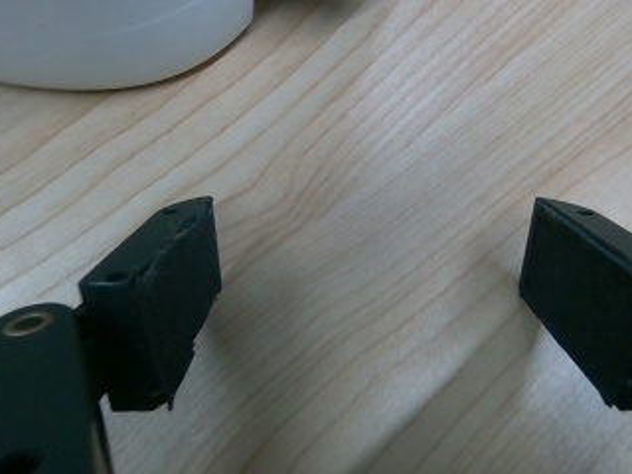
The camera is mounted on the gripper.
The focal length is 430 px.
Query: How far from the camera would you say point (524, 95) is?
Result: approx. 122mm
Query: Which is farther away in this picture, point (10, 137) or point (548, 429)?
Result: point (10, 137)
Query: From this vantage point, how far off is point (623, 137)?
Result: approx. 116mm
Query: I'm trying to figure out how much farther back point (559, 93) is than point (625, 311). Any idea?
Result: approx. 62mm
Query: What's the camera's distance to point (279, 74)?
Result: approx. 127mm
